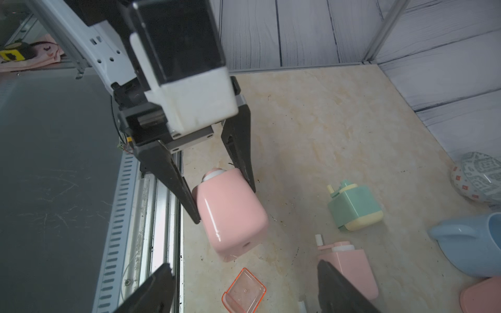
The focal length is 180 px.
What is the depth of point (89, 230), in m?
0.338
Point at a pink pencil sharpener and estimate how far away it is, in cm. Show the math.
Pixel: (233, 216)
Endpoints: (203, 226), (255, 195)
Span in the image = sqrt((255 - 203)^2 + (226 - 195)^2) = 61 px
True span ≈ 4.9 cm
Distance from the camera = focal length * true span / span in the image = 180 * 4.9 / 61 = 14.5 cm
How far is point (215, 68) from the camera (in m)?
0.074
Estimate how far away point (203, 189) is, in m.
0.158
